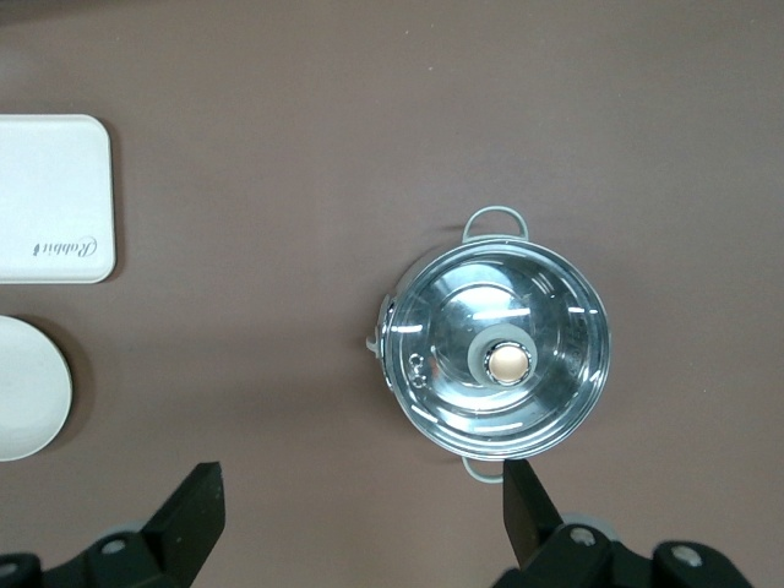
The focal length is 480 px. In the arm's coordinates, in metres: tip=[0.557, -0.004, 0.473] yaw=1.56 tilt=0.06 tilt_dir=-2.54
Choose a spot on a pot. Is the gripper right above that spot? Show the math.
Pot: at (491, 339)
Spot straight below the gripper: (393, 328)
Gap right in the picture ≈ 0.100 m
Gap up in the picture ≈ -0.007 m
Picture right, in the arm's axes = (cos(yaw), sin(yaw)) = (cos(1.56), sin(1.56)) = (0.011, 1.000)
Picture up, in the arm's axes = (-sin(yaw), cos(yaw)) = (-1.000, 0.011)
Move = gap right × picture right + gap up × picture up = 0.100 × (0.011, 1.000) + (-0.007) × (-1.000, 0.011) = (0.008, 0.100) m
New position = tip + move = (0.557, -0.004) + (0.008, 0.100) = (0.565, 0.096) m
Distance to move = √(0.008² + 0.100²) = 0.100 m
Lined up (within 0.02 m)? 0.100 ≥ 0.02, so no
